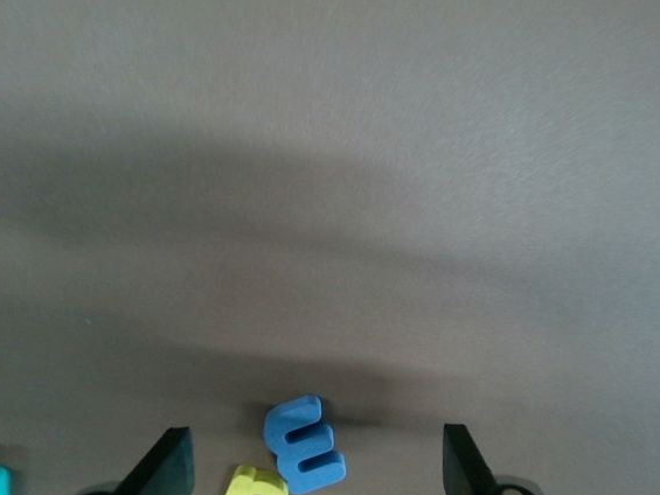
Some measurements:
Point (41, 91) appears at a camera distance of 0.152 metres.
Looking through the camera, point (596, 29) is about 0.151 metres away.
The photo places point (537, 281) at a depth of 0.168 metres.
